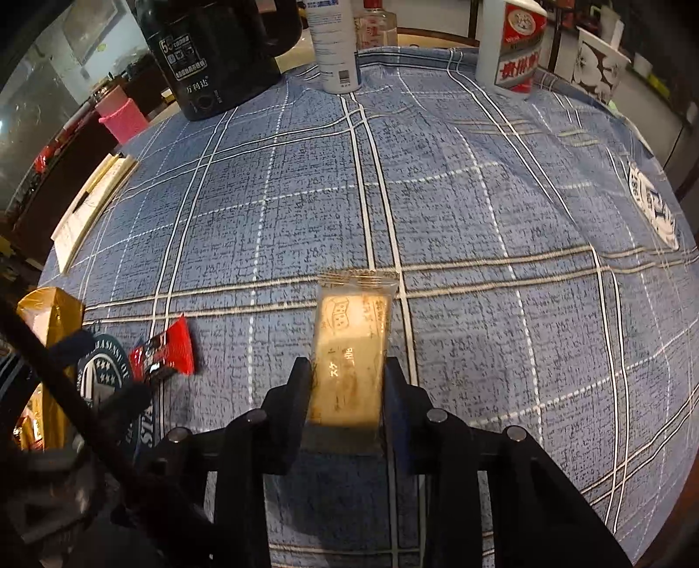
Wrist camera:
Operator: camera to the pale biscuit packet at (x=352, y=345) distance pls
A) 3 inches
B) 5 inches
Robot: B)
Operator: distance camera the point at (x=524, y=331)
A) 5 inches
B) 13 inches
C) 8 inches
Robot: A)
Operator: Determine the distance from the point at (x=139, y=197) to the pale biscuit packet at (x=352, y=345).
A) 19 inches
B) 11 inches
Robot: B)
